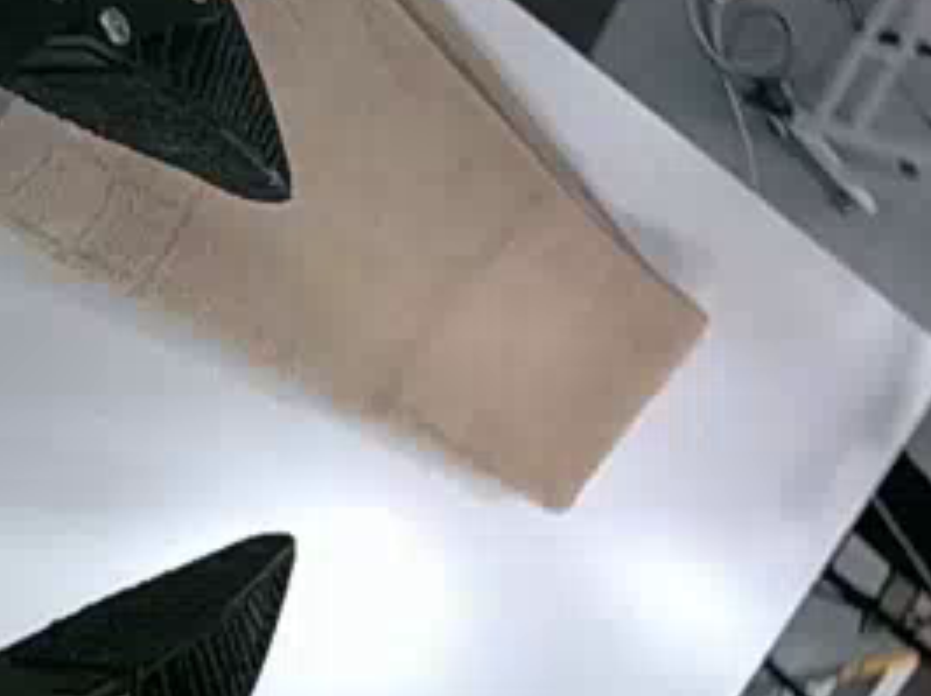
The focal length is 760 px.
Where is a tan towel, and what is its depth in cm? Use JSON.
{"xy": [442, 292], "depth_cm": 40.5}
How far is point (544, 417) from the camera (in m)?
0.49
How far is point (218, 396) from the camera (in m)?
0.37
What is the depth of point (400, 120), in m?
0.34
